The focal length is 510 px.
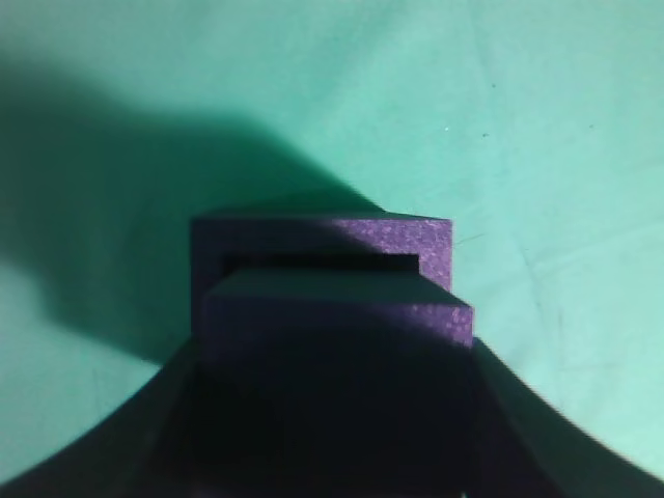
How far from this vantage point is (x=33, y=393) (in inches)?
8.67

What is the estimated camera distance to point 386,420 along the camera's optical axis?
10.5 centimetres

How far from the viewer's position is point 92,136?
22.4 centimetres

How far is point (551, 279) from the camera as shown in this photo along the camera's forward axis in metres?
0.26

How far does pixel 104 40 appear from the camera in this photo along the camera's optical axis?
224 mm

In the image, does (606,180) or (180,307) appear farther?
(606,180)

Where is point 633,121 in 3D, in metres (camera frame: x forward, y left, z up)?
(0.263, -0.153, 0.055)

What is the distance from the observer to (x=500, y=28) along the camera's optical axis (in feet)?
0.82

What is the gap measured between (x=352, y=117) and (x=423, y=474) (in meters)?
0.17

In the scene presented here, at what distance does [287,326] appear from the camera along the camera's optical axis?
4.12 inches

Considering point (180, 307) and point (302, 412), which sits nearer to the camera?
point (302, 412)

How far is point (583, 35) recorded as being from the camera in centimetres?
25.8

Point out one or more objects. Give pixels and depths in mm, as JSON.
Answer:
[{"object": "block", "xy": [342, 310], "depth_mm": 106}]

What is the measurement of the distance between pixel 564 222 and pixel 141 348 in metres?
0.21

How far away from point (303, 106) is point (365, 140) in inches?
1.31

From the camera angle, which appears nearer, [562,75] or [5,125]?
[5,125]

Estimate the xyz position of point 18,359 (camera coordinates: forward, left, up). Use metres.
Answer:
(0.219, 0.135, -0.055)

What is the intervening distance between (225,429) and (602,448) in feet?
0.22
